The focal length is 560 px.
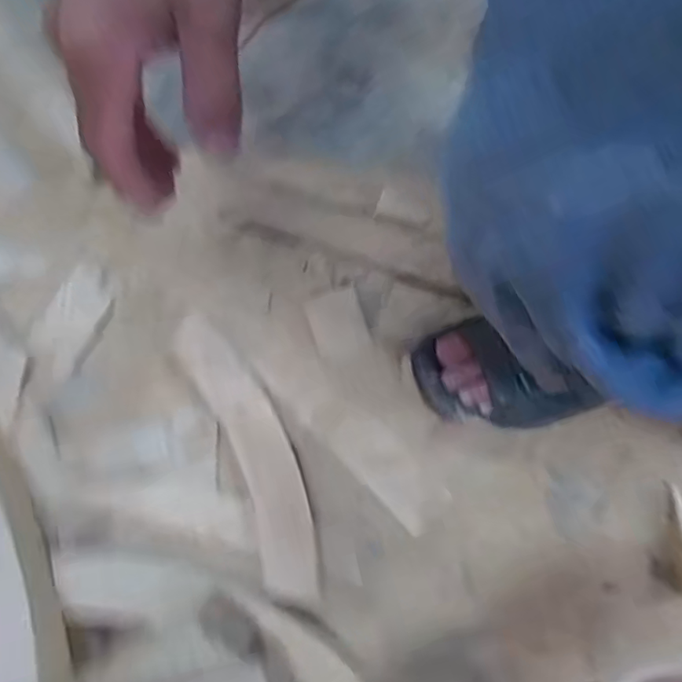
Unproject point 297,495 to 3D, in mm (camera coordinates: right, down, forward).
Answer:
(-39, 137, 499)

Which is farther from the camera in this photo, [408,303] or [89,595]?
[408,303]

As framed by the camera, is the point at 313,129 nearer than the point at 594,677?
No

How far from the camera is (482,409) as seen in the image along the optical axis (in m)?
0.496

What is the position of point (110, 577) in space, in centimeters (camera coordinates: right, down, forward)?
(-18.8, 19.3, 45.9)

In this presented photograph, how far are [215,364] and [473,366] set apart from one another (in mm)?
237

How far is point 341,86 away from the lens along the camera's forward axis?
606 mm

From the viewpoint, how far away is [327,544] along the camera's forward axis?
0.496 meters

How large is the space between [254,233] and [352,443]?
228 millimetres

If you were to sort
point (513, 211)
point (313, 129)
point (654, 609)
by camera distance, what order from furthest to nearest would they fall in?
point (313, 129) → point (654, 609) → point (513, 211)

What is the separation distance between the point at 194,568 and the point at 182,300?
0.241m

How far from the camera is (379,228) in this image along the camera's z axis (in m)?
0.558

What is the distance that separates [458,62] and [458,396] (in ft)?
1.221

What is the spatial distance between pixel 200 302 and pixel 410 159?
0.876ft

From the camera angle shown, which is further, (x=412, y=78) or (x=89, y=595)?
(x=412, y=78)

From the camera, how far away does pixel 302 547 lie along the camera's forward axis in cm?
49.1

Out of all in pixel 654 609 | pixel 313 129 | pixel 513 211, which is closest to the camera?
pixel 513 211

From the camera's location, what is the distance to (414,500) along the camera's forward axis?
1.685 feet

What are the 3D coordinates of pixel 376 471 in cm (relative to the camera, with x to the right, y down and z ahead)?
(3.3, 11.9, 51.4)

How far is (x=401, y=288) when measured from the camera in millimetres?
546

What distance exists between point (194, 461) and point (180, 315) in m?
0.140

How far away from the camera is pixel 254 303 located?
0.540m

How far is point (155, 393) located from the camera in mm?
515
